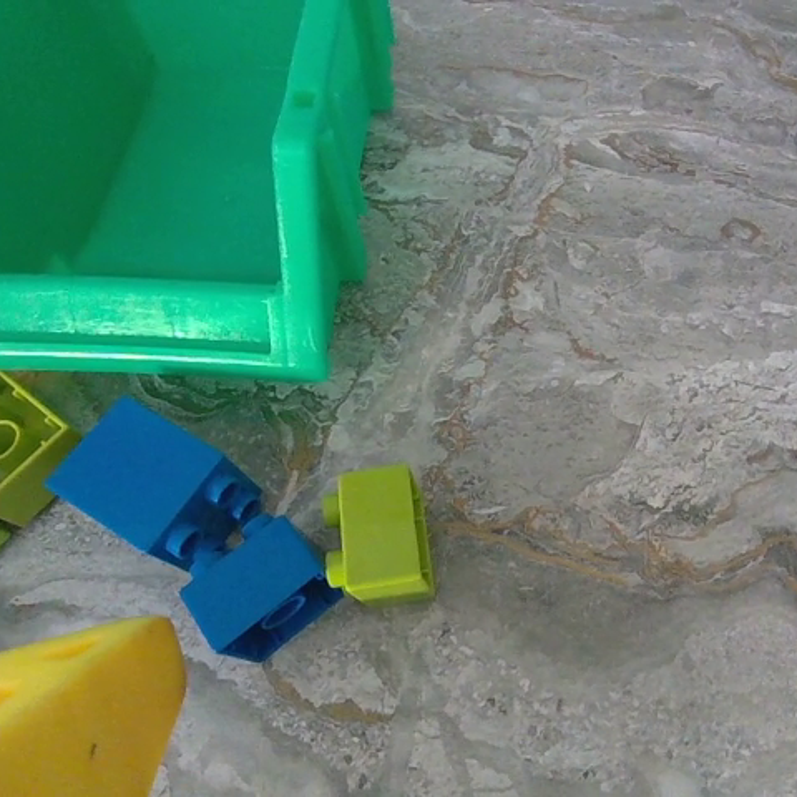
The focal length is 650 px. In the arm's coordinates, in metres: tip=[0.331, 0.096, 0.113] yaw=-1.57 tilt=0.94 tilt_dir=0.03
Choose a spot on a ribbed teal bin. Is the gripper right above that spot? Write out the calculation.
Ribbed teal bin: at (163, 200)
Where the gripper would land: (516, 695)
Offset right in the image ~ -0.135 m
Offset up in the image ~ 0.180 m
Image right, in the arm's axes = (cos(yaw), sin(yaw)) = (cos(-1.57), sin(-1.57)) = (0.001, -1.000)
Image up, in the arm's axes = (-sin(yaw), cos(yaw)) = (1.000, 0.001)
Move = offset right * image right + offset up * image up = -0.135 * (0.001, -1.000) + 0.180 * (1.000, 0.001) = (0.180, 0.135) m
Goal = tip + move = (0.331, 0.096) + (0.180, 0.135) = (0.511, 0.231) m
Distance to move = sqrt(0.180**2 + 0.135**2) = 0.225 m
Lined up (within 0.02 m)? 0.225 >= 0.02, so no
